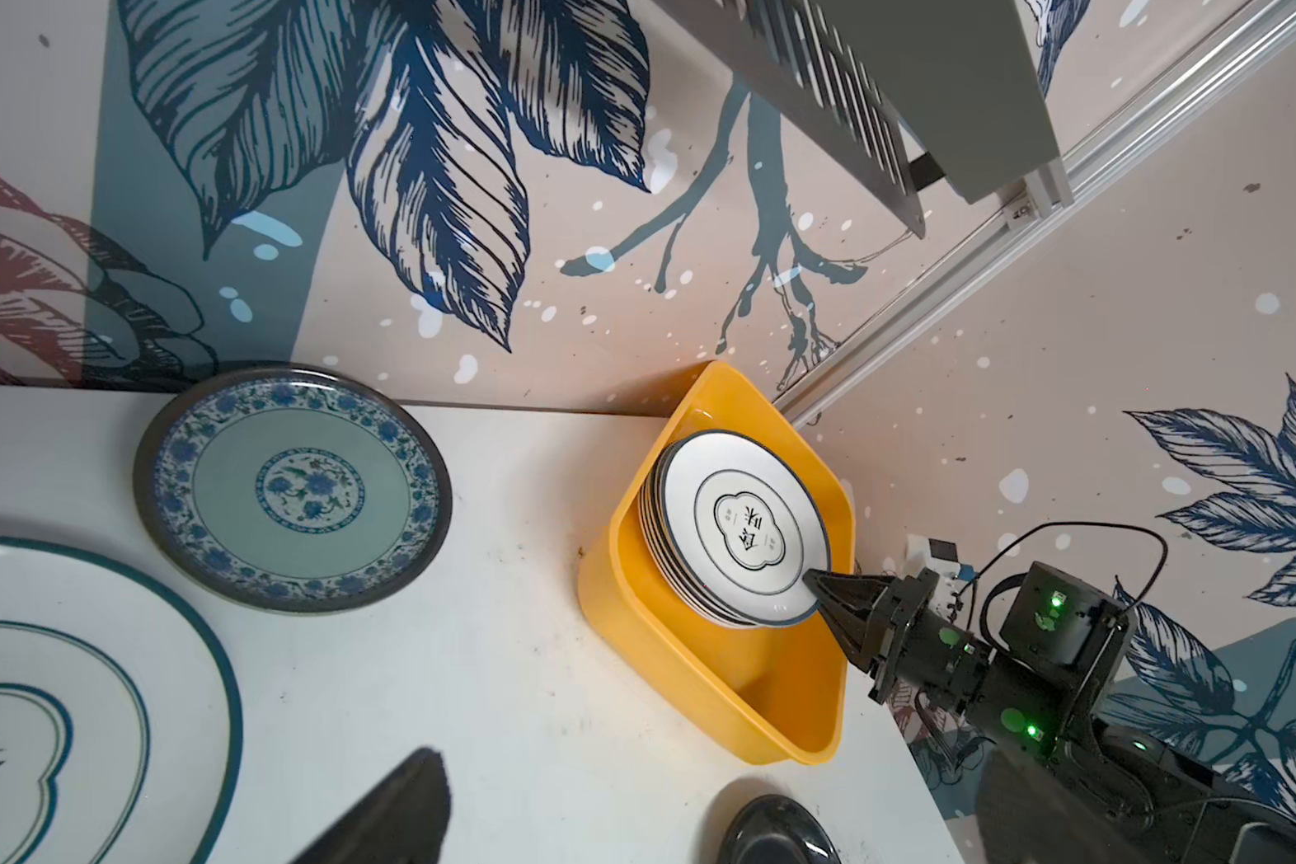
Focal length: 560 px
If the white thin-rimmed plate at (744, 530) is your reference, is the yellow bin at (716, 684) up or down in this image?
Options: up | down
down
Is the white thin-rimmed plate at (744, 530) more than 0.5 metres wide?
Options: Yes | No
No
